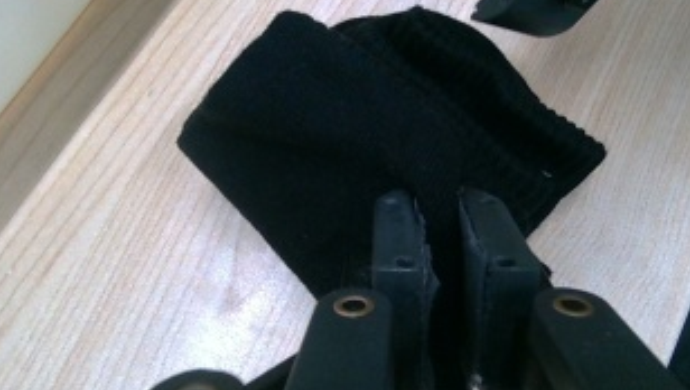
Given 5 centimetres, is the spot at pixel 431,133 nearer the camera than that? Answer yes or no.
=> No
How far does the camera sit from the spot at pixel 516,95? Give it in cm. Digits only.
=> 12.2
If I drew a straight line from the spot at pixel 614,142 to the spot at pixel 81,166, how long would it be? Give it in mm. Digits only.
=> 179
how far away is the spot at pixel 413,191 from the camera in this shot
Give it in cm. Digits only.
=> 9.3
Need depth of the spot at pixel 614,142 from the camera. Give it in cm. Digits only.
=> 16.0
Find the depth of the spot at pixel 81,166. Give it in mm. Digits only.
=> 164
